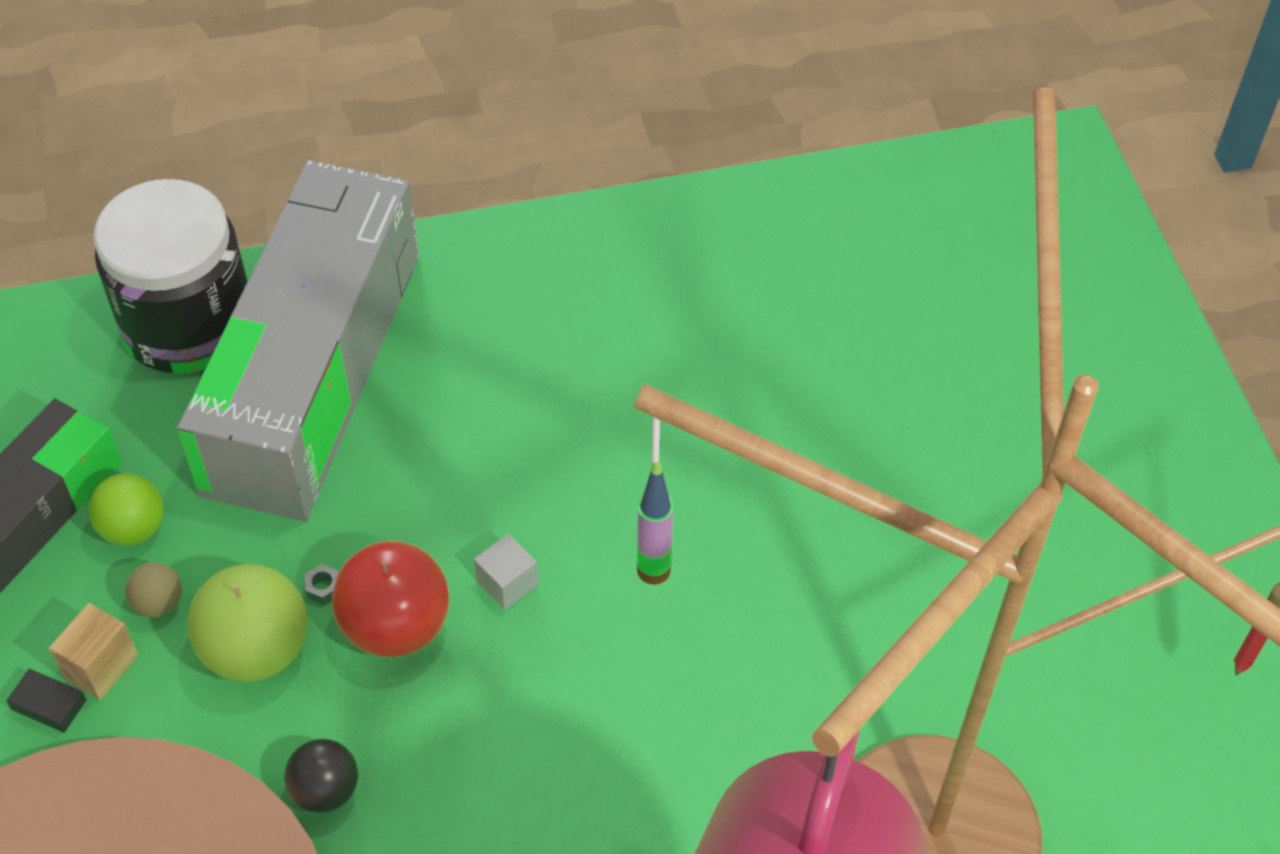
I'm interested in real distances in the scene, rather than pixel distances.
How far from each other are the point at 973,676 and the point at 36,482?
558 millimetres

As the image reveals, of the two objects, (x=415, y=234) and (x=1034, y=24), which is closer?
(x=415, y=234)

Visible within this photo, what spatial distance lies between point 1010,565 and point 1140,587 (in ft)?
0.298

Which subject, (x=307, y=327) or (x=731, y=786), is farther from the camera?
(x=307, y=327)

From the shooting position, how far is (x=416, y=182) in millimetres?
2431

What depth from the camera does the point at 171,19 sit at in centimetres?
259.7

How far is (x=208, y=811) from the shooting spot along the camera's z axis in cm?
103.8

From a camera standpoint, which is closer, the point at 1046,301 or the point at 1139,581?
the point at 1046,301

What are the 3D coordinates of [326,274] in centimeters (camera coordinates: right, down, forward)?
(-19.1, -9.3, 117.0)

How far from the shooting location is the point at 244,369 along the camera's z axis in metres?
1.128

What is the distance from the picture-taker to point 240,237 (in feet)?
7.798

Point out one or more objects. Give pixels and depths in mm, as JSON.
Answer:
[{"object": "nut", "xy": [316, 578], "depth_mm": 1128}, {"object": "ball", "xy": [126, 509], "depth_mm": 1115}]

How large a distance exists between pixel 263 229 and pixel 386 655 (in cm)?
139.6

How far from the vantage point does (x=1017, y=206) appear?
4.285 feet

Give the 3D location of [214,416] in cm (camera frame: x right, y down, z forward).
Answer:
(-24.6, -0.6, 110.8)

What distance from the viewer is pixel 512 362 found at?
1.227 m

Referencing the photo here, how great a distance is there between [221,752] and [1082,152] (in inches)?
27.93

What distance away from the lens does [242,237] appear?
2.377m
